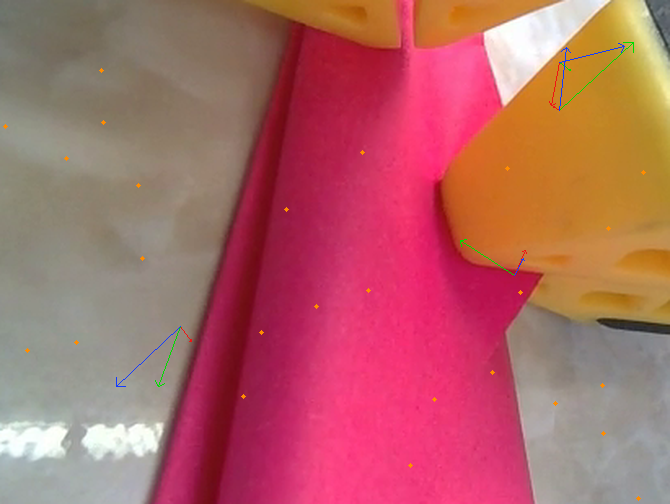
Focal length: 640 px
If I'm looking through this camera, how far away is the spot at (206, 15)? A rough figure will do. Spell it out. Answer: Three inches
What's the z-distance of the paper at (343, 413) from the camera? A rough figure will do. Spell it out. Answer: Three inches
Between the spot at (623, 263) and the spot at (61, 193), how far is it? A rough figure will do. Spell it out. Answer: Three inches
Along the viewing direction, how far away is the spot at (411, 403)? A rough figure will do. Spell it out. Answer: Three inches
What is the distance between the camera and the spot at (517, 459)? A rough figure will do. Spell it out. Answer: Four inches
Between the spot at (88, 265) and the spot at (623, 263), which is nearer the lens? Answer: The spot at (88, 265)
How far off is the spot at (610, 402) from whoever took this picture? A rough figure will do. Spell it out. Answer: Five inches
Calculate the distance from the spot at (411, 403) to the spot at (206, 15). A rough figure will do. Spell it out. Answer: Two inches
